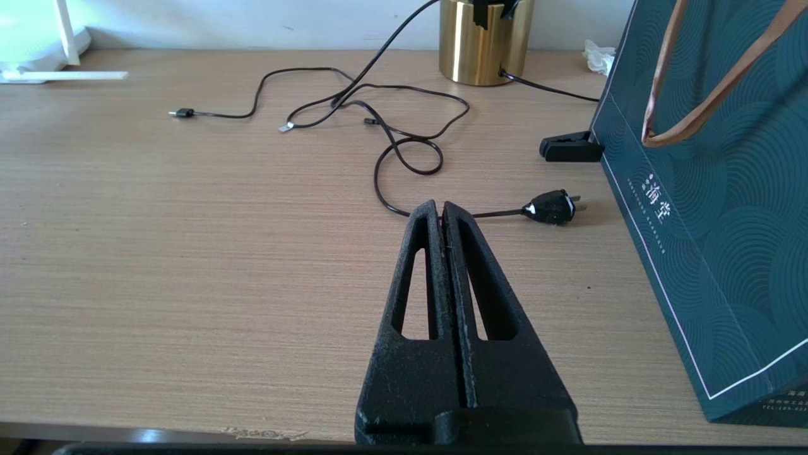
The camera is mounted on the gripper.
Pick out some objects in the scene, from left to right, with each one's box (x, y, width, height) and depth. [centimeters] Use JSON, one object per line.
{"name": "white router", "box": [0, 0, 128, 83], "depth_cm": 54.2}
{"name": "gold metal cylinder", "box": [439, 0, 95, 86], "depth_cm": 49.1}
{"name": "black power plug", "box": [521, 189, 65, 35], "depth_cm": 34.2}
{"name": "black clip", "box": [540, 131, 64, 31], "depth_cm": 40.2}
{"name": "crumpled white tissue", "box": [583, 39, 32, 36], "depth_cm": 52.4}
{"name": "dark teal paper bag", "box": [591, 0, 217, 427], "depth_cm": 24.9}

